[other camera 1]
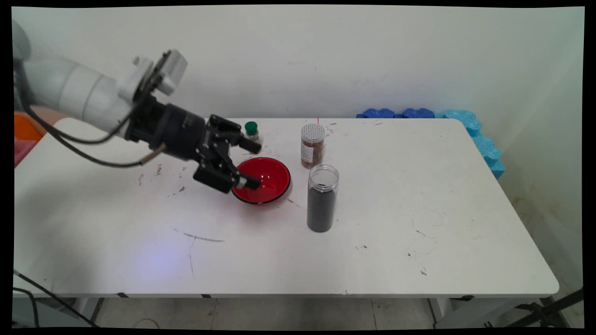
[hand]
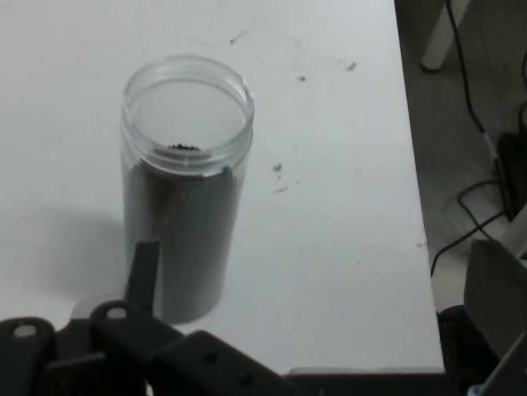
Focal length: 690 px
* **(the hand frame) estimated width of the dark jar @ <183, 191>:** 6.1 cm.
